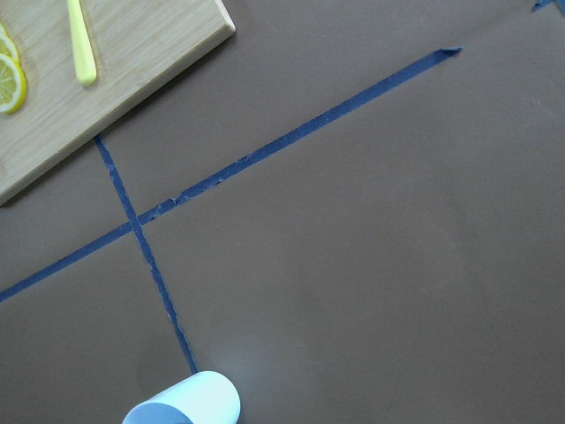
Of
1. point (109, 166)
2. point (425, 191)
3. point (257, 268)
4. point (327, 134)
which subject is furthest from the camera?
point (109, 166)

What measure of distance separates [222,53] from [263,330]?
0.819ft

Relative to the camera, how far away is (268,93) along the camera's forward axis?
353 mm

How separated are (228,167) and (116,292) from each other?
6.79 inches

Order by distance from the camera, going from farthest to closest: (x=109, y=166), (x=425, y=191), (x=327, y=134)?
1. (x=109, y=166)
2. (x=327, y=134)
3. (x=425, y=191)

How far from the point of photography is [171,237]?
386 mm

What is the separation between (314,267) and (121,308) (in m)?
0.20

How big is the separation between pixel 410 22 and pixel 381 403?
12.01 inches

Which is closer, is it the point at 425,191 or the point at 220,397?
the point at 425,191

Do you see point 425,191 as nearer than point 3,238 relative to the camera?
Yes

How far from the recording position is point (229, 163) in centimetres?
36.6

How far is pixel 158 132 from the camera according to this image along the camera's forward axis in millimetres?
387

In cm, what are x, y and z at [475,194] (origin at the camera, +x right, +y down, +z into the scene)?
(14.5, -1.2, 30.8)

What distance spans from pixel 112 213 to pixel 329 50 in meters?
0.26

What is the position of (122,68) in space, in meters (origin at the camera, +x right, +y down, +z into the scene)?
(-0.150, -0.132, 0.378)

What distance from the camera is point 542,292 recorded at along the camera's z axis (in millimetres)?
297

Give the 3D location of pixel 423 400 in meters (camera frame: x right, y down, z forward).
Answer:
(0.111, 0.151, 0.324)

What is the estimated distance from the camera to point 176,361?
1.278 feet

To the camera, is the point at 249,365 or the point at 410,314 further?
the point at 249,365

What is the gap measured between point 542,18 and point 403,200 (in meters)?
0.16

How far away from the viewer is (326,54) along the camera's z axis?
338 millimetres

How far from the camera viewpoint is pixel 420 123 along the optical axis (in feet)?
1.04

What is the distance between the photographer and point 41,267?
0.43 metres
